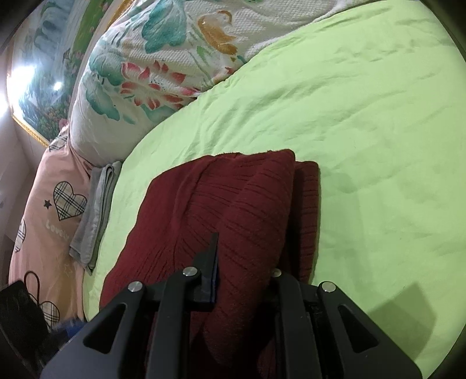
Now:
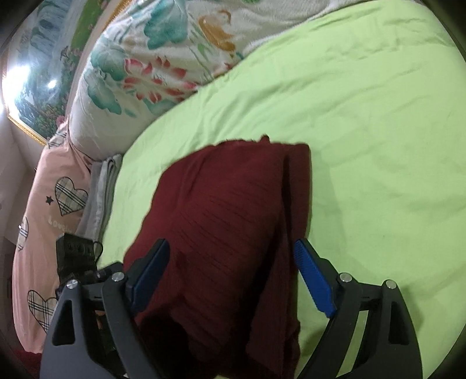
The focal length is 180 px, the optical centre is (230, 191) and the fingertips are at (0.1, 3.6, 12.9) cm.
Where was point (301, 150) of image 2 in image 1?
[309, 169]
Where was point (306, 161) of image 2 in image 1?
[314, 183]
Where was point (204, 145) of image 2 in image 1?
[200, 155]
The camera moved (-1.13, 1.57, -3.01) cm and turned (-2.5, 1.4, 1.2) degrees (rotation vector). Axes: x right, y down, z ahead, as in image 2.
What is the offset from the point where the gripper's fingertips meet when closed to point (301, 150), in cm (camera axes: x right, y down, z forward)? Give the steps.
Same point in image 1: (309, 169)
Lens distortion: too large to triangulate
Depth by eye ≈ 15.5 cm
Right of the camera ≈ 6.6 cm
Down from the camera ≈ -3.9 cm
From the fingertips = (right, down, depth) − fingertips = (6.6, -3.9, 15.5) − (0.1, 3.6, 12.9) = (6.5, -7.5, 2.6) cm
Between the fingers? no
